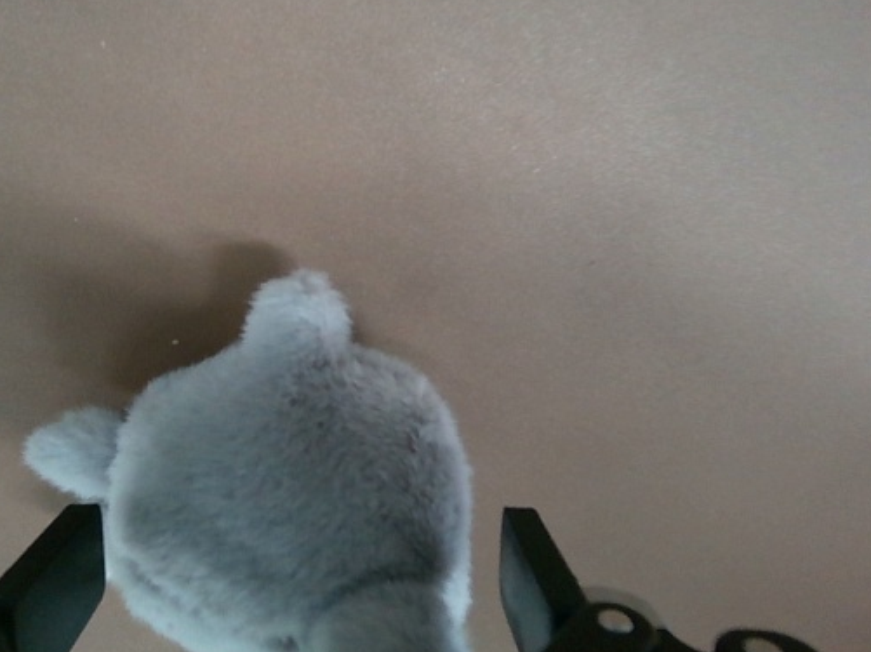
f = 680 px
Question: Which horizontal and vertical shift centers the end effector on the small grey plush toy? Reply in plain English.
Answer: Go 0.3 centimetres to the left and 2.3 centimetres up.

